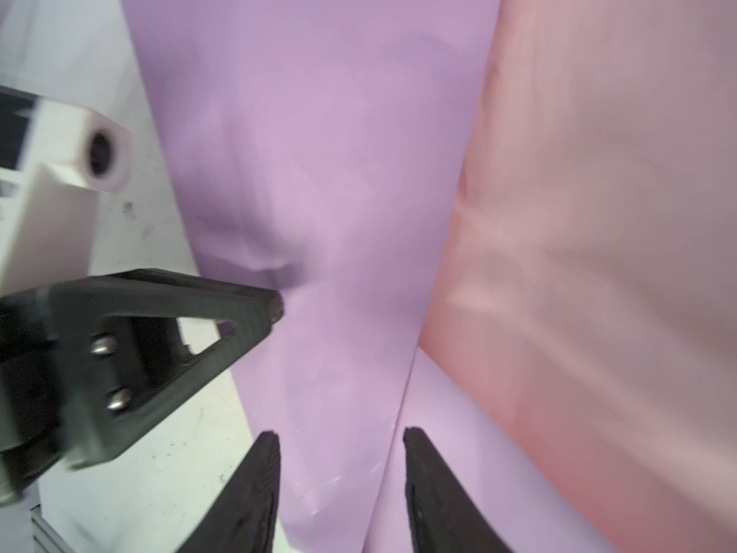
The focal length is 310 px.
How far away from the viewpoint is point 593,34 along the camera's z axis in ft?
0.348

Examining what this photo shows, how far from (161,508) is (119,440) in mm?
236

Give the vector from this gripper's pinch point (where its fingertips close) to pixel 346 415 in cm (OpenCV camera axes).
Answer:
(-0.2, 2.1, 7.1)

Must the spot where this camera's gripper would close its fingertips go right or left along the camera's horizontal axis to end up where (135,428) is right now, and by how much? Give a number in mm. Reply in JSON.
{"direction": "left", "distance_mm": 78}

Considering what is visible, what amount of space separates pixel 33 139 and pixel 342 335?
0.152m

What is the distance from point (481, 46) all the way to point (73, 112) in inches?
6.50

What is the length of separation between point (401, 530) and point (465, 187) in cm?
15.5

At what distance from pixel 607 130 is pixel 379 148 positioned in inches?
3.10

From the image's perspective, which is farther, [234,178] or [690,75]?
[234,178]

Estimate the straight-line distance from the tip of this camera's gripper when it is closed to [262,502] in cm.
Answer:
2.5

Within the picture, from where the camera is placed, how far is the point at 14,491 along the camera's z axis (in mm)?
92

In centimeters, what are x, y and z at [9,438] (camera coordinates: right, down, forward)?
(-11.9, 5.0, 9.2)

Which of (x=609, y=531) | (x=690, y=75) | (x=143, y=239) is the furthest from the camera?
(x=143, y=239)

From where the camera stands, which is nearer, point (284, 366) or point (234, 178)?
point (234, 178)

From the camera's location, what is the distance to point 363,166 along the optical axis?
14.0 centimetres

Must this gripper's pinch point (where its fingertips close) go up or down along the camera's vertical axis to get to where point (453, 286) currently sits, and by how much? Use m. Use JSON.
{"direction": "up", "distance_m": 0.044}

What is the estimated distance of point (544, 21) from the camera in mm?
111

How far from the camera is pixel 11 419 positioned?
0.093 meters

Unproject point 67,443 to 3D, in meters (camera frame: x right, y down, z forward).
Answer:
(-0.111, 0.058, 0.105)

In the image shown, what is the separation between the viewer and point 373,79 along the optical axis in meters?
0.134

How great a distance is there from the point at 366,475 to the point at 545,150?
159mm

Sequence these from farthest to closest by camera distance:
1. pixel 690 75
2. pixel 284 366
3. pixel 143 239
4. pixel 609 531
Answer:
pixel 143 239 > pixel 284 366 > pixel 609 531 > pixel 690 75

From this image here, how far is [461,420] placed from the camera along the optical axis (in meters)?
0.140

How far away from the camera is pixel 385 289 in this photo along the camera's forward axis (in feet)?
0.483

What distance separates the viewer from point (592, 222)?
0.369 ft

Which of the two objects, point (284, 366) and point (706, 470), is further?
point (284, 366)

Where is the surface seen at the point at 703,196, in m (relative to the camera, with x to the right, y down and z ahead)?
(0.096, -0.022, 0.100)
